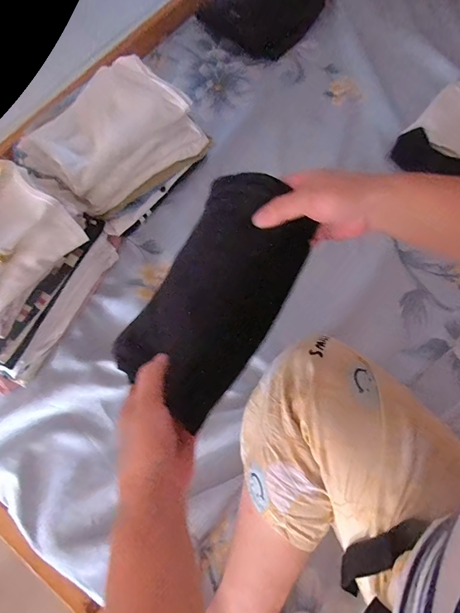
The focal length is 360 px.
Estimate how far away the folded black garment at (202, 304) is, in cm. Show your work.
Edges: (290, 189), (164, 394)
True size: about 23.5 cm
Size in pixels = sqrt((290 - 164)^2 + (394 - 189)^2) = 241 px
Distance = focal length * true size / size in pixels = 360 * 23.5 / 241 = 35.1 cm
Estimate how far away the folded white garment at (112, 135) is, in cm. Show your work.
Edges: (68, 189), (179, 89)
True size: about 25.2 cm
Size in pixels = sqrt((179 - 68)^2 + (189 - 89)^2) = 149 px
Distance = focal length * true size / size in pixels = 360 * 25.2 / 149 = 60.9 cm
